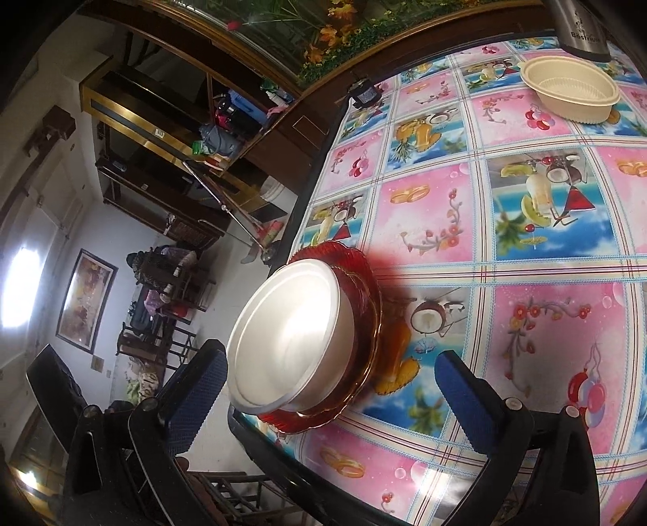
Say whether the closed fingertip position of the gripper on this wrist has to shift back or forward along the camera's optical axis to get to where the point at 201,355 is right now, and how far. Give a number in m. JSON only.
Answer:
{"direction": "back", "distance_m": 0.043}

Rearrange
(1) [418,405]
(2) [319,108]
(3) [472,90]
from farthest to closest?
(2) [319,108] → (3) [472,90] → (1) [418,405]

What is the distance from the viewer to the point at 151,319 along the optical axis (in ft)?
9.43

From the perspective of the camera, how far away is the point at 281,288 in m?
0.26

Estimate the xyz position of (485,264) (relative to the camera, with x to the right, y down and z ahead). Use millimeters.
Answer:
(132, -12, 183)

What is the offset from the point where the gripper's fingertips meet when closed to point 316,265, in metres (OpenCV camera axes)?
(-0.013, -0.048, 0.086)

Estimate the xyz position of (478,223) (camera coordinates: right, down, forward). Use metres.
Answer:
(0.138, -0.052, 0.200)

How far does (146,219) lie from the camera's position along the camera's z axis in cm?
375.6

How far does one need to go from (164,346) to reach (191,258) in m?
1.20

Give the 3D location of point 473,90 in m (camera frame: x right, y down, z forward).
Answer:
(0.226, -0.298, 0.259)

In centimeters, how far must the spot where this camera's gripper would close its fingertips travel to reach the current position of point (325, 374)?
5.1

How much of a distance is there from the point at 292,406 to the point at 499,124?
0.38m

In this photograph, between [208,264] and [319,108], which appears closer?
[319,108]

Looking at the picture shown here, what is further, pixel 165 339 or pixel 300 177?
pixel 165 339

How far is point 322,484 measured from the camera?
0.606ft

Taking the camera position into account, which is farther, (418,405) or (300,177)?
(300,177)

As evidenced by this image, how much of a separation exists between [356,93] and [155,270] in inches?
113.43

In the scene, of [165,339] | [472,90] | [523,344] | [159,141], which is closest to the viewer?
[523,344]

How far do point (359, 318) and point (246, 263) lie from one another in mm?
2377

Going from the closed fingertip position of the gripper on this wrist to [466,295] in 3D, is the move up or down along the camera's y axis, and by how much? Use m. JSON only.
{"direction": "up", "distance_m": 0.022}

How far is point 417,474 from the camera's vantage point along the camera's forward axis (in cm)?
13.9

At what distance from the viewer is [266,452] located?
248 millimetres

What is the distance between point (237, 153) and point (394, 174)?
5.414ft

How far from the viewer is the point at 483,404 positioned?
6.6 cm

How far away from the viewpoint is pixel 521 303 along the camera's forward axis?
14.8 cm

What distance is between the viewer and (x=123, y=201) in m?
3.37

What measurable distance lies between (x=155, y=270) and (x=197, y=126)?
5.513ft
